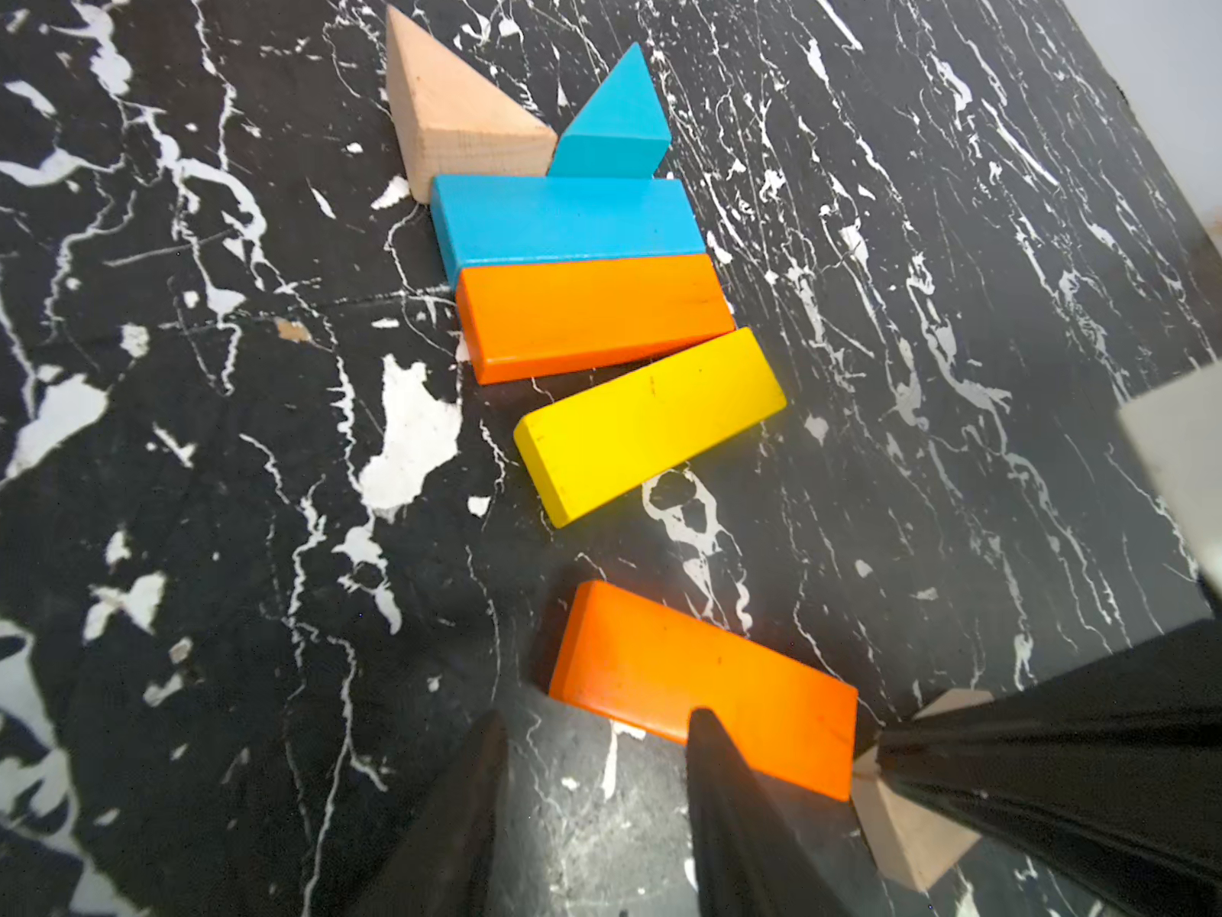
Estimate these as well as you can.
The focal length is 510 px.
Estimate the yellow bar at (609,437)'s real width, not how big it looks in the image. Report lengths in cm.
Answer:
2.9 cm
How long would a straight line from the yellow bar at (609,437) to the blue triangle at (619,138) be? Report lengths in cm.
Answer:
8.9 cm
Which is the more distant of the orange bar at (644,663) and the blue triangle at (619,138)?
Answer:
The blue triangle
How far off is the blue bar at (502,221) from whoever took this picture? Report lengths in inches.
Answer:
6.1 in
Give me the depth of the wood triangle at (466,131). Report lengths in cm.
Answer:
14.2 cm
